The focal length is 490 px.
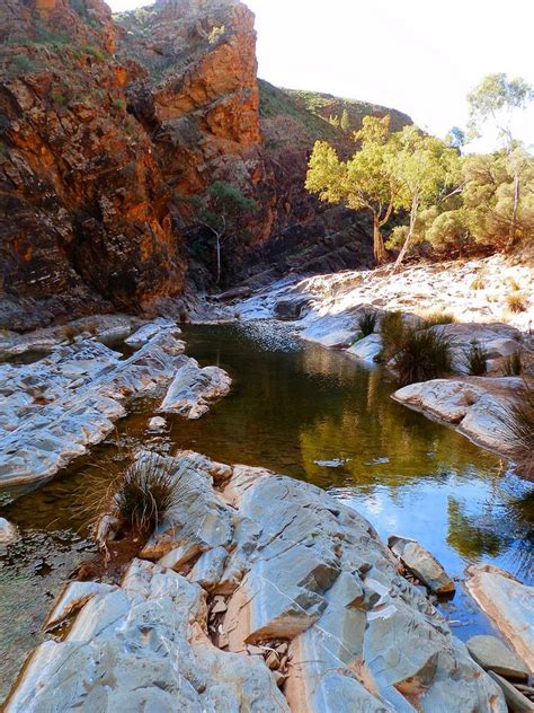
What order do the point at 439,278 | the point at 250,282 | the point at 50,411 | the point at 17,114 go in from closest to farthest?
the point at 50,411, the point at 17,114, the point at 439,278, the point at 250,282

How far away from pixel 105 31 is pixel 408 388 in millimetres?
27997

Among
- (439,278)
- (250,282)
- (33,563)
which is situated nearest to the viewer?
(33,563)

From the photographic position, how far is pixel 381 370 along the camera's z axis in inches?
538

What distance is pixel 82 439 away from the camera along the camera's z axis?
706 cm

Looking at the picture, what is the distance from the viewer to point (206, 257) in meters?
39.5

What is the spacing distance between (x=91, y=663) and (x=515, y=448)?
6.34 m

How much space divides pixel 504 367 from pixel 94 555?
31.8ft

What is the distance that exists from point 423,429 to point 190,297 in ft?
75.2

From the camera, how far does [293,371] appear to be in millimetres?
13336

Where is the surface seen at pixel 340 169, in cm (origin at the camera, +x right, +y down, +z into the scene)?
(478, -1208, 3203)

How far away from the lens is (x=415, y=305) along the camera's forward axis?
65.5 feet

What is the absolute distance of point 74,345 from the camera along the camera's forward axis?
13.9 metres

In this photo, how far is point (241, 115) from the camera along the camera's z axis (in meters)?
43.0

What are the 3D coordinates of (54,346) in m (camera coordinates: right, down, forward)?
(-6.89, -0.31, 16.03)

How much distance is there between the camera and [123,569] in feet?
13.0

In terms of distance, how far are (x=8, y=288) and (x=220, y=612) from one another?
18.3m

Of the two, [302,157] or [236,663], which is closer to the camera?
[236,663]

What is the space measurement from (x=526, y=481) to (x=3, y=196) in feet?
65.7

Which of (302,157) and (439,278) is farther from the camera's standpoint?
(302,157)

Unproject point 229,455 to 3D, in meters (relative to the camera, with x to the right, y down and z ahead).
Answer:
(-0.53, 1.38, 6.93)

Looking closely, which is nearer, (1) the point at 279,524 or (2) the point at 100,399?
(1) the point at 279,524

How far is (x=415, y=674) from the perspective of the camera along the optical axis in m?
2.77
